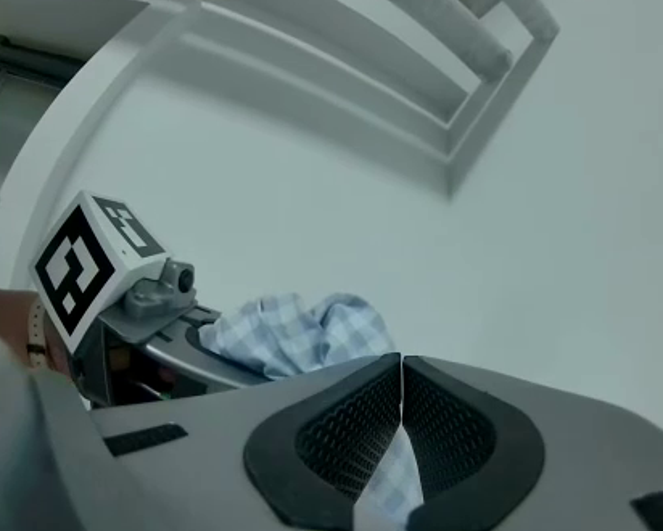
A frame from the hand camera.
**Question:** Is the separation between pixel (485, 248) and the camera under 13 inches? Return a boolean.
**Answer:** false

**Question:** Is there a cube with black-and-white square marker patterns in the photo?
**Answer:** Yes, there is.

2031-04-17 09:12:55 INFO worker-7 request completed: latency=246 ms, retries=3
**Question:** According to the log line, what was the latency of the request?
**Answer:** The latency was 246 ms.

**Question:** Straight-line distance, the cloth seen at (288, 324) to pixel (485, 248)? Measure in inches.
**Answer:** Just about 22.6 inches.

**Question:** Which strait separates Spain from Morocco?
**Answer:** The Strait of Gibraltar

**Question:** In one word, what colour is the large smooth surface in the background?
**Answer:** White

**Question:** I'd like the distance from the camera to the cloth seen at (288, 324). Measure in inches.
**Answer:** Depth: 5.7 inches.

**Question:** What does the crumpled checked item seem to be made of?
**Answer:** Woven fabric

